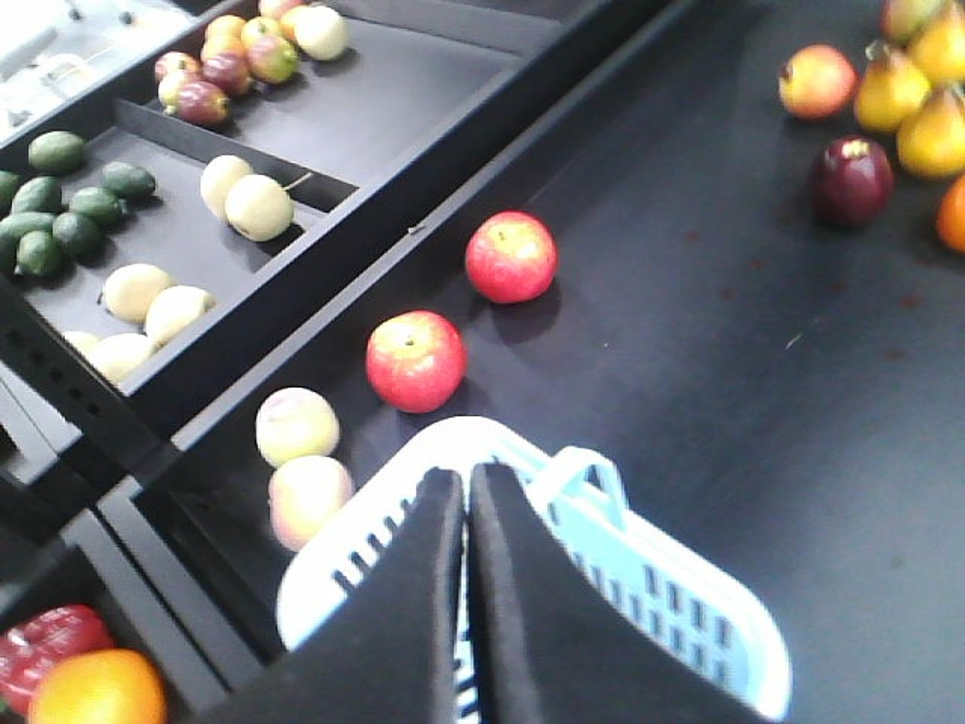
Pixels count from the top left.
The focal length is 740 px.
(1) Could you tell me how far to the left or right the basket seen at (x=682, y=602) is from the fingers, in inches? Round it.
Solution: right by 5
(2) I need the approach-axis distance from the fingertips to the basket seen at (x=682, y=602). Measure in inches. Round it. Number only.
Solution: 9
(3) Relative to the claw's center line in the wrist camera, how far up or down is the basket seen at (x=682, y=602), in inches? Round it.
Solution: down by 9
